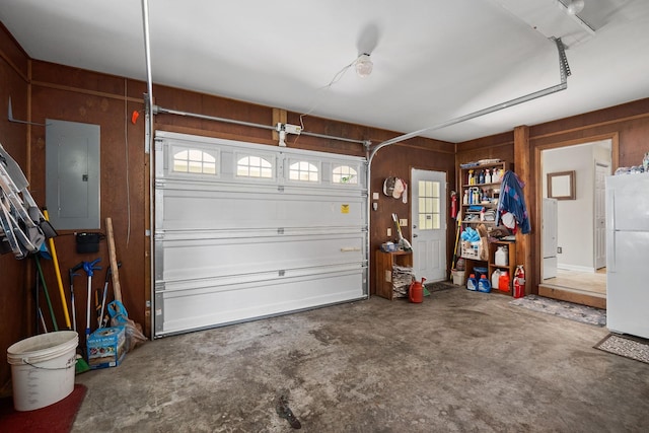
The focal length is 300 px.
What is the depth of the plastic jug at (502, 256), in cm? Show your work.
Opposite edges: (501, 246), (501, 266)
Real size ≈ 34.5 cm
Apparent size = 266 − 246 = 20 px
Depth = focal length × real size ÷ apparent size = 300 × 34.5 ÷ 20 = 517.5 cm
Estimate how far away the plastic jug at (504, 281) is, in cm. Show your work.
Opposite edges: (505, 270), (503, 292)
Real size ≈ 35.8 cm
Apparent size = √((505 − 503)² + (292 − 270)²) = 22 px
Depth = focal length × real size ÷ apparent size = 300 × 35.8 ÷ 22 = 488.2 cm
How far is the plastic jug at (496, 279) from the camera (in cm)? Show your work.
Opposite edges: (497, 268), (493, 289)
Real size ≈ 34.9 cm
Apparent size = √((497 − 493)² + (289 − 268)²) = 21 px
Depth = focal length × real size ÷ apparent size = 300 × 34.9 ÷ 21 = 498.6 cm
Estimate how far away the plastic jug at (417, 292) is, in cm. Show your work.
Opposite edges: (421, 277), (418, 303)
Real size ≈ 39.2 cm
Apparent size = √((421 − 418)² + (303 − 277)²) = 26 px
Depth = focal length × real size ÷ apparent size = 300 × 39.2 ÷ 26 = 452.3 cm
